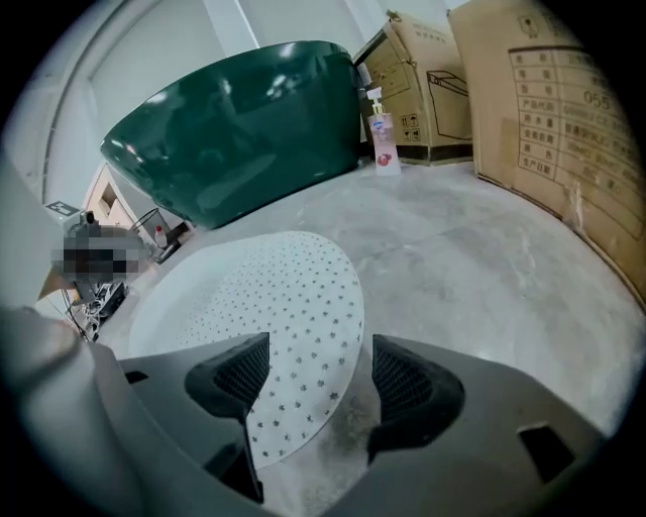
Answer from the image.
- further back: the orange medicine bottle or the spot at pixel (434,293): Not visible
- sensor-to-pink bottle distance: 33.4 centimeters
